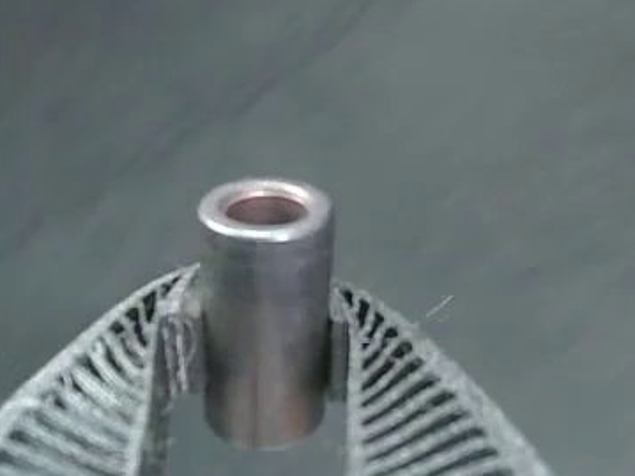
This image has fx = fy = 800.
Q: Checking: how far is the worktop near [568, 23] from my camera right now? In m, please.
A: 0.288m from the camera.
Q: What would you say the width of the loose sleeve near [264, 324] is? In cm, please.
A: It measures about 1.9cm.
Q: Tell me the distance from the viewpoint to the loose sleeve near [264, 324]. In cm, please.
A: Somewhere near 11.7cm.
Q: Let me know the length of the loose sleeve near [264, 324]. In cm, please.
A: It's about 4.3cm long.
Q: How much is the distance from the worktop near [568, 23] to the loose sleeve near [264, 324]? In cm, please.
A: My estimate is 21.5cm.
